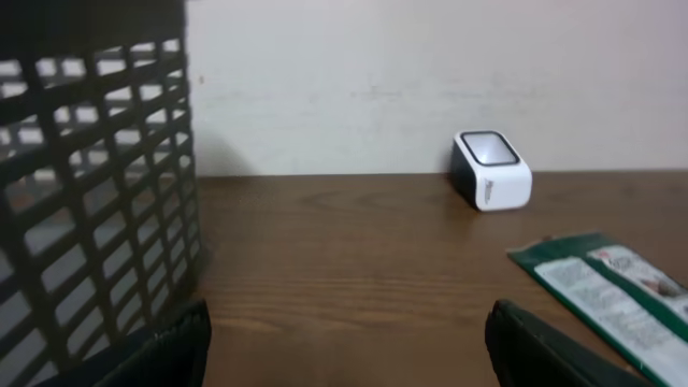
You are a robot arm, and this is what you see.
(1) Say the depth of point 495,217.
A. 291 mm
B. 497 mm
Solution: B. 497 mm
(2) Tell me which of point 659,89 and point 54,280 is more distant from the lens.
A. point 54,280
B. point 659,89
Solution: B. point 659,89
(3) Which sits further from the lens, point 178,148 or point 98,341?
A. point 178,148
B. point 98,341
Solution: A. point 178,148
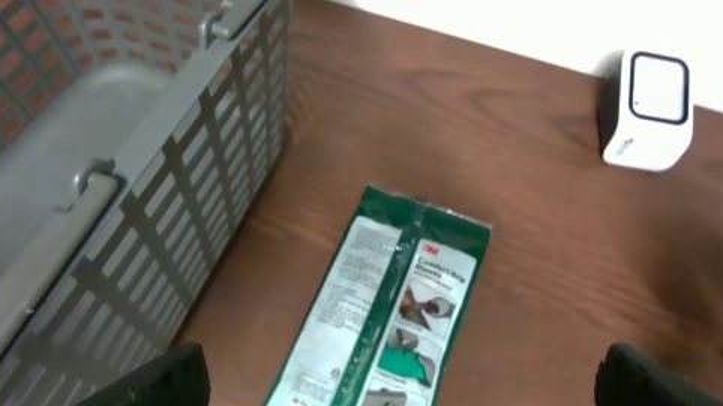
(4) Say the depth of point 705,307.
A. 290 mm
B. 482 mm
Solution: B. 482 mm
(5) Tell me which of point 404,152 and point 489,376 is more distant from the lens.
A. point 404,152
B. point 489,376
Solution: A. point 404,152
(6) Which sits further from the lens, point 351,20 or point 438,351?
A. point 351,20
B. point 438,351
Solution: A. point 351,20
